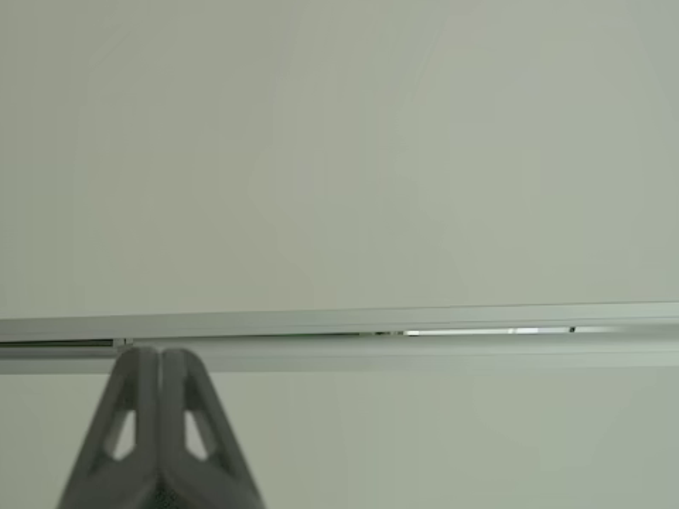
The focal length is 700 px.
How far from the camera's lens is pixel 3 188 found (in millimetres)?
624

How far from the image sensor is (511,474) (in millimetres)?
798

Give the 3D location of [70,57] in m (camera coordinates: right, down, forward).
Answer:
(-0.239, -0.179, 0.603)

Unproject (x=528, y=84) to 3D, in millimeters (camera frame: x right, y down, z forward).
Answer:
(157, -146, 666)

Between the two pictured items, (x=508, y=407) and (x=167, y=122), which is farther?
(x=508, y=407)

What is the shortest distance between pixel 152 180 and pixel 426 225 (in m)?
0.262

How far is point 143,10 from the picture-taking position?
605mm

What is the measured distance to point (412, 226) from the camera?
2.264 ft

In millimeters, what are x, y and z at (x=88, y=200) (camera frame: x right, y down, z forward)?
(-240, -55, 645)

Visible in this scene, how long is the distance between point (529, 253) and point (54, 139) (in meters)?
0.462

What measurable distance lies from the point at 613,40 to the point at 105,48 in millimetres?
436

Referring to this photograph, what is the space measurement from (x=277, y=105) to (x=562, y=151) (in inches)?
10.14

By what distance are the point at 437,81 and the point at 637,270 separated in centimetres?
27.5

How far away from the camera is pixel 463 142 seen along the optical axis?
670mm

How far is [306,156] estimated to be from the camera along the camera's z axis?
0.663 metres

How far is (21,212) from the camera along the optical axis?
636 millimetres

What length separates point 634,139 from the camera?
699 mm

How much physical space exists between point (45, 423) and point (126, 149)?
326mm

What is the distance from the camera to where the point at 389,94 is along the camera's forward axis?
0.649 meters
